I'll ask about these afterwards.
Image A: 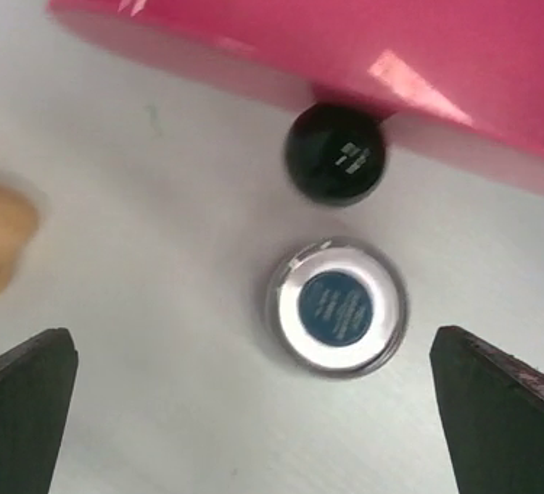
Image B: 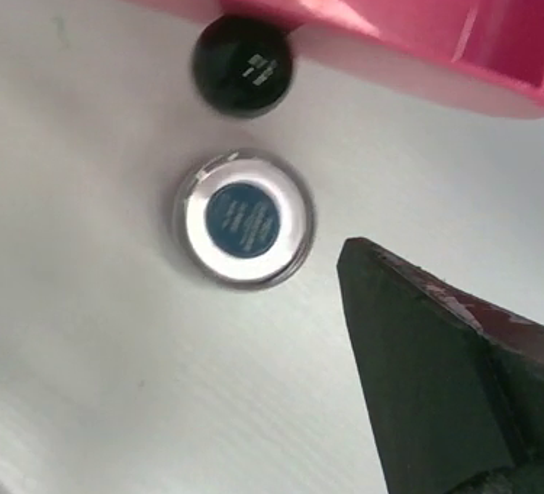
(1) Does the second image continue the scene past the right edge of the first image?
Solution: yes
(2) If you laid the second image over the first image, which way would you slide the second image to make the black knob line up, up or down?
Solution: down
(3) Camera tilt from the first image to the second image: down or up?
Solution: down
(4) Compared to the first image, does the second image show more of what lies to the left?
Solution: no
